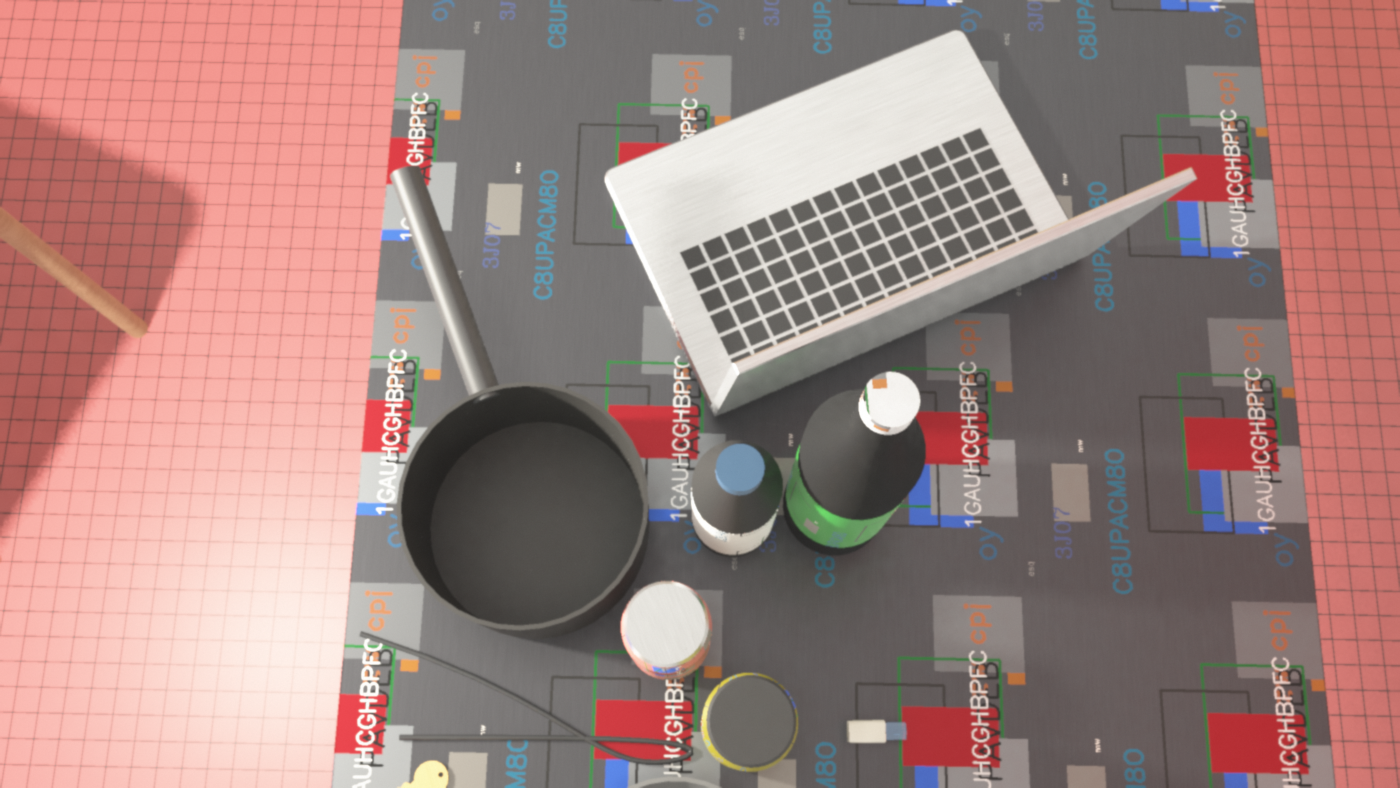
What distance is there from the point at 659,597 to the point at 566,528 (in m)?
0.140

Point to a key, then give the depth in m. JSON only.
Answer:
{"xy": [429, 776], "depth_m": 0.931}

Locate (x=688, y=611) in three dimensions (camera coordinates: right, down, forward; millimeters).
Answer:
(-7, 142, 860)

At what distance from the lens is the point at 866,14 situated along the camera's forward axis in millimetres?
1098

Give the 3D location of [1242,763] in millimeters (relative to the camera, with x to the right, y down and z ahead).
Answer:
(386, 263, 939)

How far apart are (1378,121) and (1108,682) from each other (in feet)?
4.806

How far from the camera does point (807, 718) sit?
37.23 inches

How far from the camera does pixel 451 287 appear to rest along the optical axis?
3.009ft

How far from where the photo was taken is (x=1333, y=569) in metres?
1.854

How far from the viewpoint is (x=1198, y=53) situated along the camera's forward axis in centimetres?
108.9

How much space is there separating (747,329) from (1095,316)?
27.2cm

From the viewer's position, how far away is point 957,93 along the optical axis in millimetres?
1065

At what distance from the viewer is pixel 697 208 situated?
1.037 metres

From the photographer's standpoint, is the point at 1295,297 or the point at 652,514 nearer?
the point at 652,514

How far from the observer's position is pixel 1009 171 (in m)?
1.047

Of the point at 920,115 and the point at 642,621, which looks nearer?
the point at 642,621

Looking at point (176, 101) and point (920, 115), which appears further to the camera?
point (176, 101)

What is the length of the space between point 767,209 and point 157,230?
1.287 meters
